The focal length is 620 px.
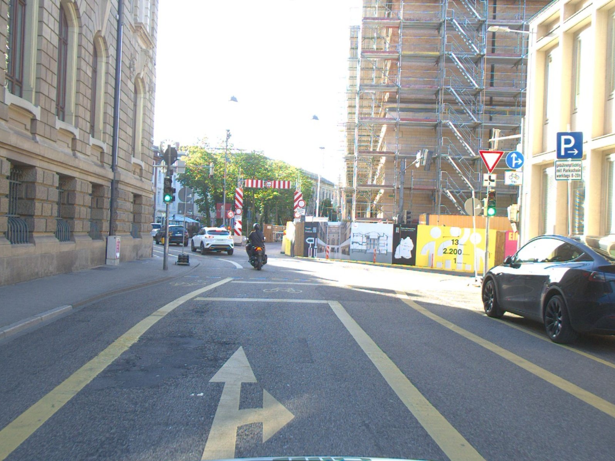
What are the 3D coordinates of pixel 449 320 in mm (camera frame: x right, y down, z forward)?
(2657, 1604, 11685)

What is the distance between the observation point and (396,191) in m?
40.2

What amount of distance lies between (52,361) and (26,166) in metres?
9.20

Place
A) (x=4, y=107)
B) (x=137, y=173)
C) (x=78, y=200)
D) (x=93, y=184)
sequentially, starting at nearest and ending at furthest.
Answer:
(x=4, y=107) → (x=78, y=200) → (x=93, y=184) → (x=137, y=173)

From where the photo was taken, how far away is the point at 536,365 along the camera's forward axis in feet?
25.4

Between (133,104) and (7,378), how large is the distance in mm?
20160

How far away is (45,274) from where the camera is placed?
1579 cm

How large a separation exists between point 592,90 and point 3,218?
15.5m

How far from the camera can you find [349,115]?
47771mm

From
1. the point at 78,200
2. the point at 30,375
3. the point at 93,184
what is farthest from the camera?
the point at 93,184

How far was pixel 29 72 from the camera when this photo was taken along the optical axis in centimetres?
1524

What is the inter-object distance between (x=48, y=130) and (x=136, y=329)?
8.77 metres

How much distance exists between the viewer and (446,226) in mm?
34956

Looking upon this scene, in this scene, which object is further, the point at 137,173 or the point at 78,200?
the point at 137,173

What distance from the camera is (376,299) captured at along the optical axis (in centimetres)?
1481

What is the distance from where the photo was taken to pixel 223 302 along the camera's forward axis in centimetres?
1334

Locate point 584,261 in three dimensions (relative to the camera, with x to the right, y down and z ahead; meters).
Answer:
(4.16, 0.45, 9.47)

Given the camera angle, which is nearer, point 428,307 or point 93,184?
point 428,307

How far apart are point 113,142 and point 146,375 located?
1777 centimetres

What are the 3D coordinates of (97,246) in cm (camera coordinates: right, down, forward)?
(-705, 51, 2065)

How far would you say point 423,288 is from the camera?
1898 centimetres

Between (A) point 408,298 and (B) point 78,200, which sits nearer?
(A) point 408,298

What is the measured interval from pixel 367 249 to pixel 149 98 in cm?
1314
